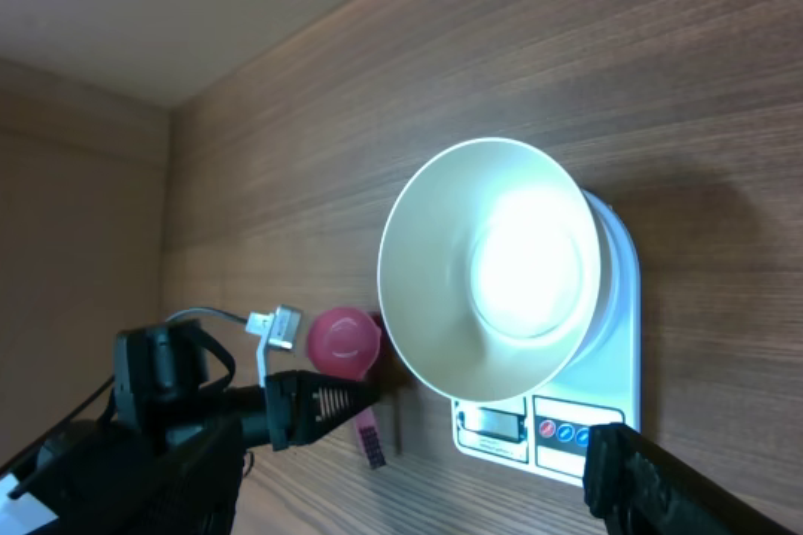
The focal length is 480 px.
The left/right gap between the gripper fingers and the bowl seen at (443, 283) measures 0.6 in to the right.
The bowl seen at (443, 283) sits 15.1 in from the camera.
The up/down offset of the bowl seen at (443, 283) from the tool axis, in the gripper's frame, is 3.9 in down.
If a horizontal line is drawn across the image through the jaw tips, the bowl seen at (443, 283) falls above it.
